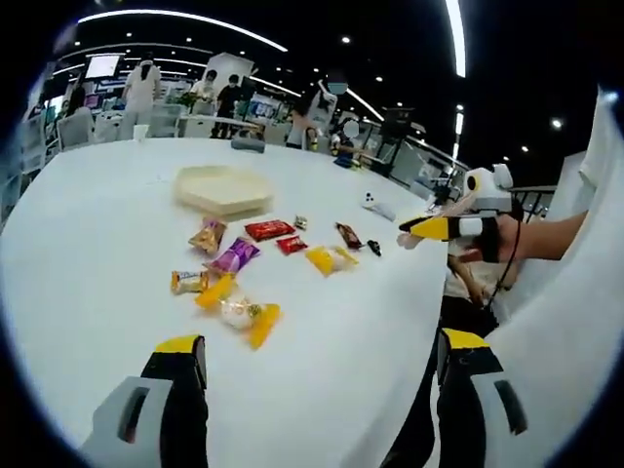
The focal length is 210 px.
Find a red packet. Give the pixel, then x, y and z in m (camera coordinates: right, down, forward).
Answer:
(269, 230), at (-0.075, -0.014, 0.315)

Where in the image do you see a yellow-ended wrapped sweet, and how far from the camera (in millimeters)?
(239, 314), 168 millimeters

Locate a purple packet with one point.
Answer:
(234, 256)

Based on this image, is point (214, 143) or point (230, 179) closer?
point (230, 179)

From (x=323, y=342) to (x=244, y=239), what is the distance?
6.76 inches

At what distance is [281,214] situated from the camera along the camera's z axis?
1.338 ft

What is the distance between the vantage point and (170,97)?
11.047ft

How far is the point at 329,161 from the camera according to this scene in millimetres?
1358

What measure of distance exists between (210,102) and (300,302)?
4.171 metres

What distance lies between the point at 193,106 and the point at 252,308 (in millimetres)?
3410

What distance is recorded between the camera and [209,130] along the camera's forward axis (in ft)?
7.156

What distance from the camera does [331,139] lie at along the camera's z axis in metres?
1.706

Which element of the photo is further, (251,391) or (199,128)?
(199,128)

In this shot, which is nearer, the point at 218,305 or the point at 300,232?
the point at 218,305

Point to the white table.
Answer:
(88, 253)

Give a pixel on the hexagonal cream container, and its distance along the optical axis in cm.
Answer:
(222, 189), 40.4 cm

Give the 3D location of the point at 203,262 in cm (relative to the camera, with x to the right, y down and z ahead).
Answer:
(-13.9, 2.8, 22.3)

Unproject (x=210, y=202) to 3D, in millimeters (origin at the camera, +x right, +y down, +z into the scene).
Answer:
(-171, -60, 293)

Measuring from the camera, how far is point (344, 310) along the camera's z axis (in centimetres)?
24.3

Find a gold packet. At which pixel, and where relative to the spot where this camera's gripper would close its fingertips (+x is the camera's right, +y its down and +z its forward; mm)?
(207, 235), offset (-139, -56, 114)

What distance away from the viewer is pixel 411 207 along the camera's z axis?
1.048 m

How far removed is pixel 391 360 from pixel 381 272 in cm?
17.7

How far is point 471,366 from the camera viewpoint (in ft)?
0.188
